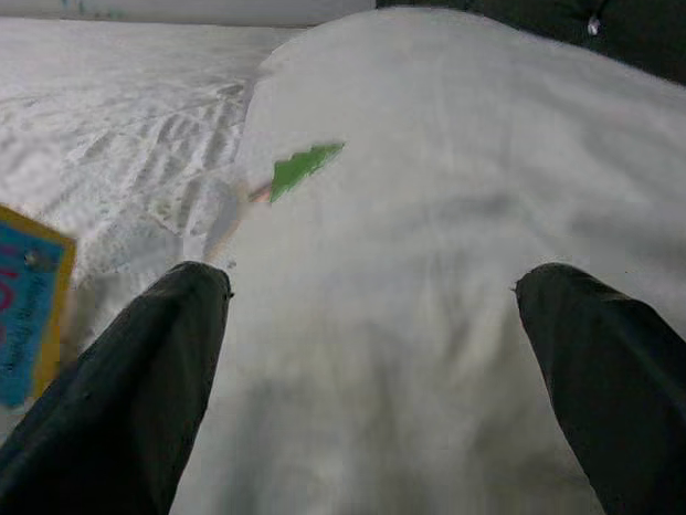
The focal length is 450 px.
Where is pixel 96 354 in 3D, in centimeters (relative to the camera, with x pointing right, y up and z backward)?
(-3.5, -1.4, -6.4)

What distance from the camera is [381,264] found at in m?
0.170

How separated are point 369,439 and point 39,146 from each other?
1.884ft

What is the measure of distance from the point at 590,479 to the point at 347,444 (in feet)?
0.291

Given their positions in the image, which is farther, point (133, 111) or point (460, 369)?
point (133, 111)

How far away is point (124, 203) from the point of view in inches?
17.55

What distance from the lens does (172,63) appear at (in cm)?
88.1

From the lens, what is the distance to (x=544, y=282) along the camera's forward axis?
0.309ft

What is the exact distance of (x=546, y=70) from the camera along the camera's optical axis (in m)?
0.246

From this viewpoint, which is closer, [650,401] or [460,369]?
[650,401]

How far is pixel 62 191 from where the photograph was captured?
1.500ft

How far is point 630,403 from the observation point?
68mm

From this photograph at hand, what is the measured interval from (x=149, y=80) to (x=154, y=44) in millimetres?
289

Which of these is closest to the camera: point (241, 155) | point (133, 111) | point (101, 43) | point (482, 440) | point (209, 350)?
point (209, 350)

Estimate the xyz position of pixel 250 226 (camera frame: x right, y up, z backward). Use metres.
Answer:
(-0.046, 0.016, -0.225)

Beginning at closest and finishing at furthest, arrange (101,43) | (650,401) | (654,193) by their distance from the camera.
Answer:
(650,401), (654,193), (101,43)

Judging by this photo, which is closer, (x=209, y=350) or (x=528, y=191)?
(x=209, y=350)

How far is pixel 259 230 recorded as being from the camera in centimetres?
21.5

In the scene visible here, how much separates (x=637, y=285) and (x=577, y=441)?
0.091m

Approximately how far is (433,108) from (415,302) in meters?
0.117

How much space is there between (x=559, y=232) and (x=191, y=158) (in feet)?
1.557

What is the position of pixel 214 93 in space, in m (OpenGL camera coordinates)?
(-0.213, 0.272, -0.745)

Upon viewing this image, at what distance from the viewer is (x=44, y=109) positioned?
64.4cm
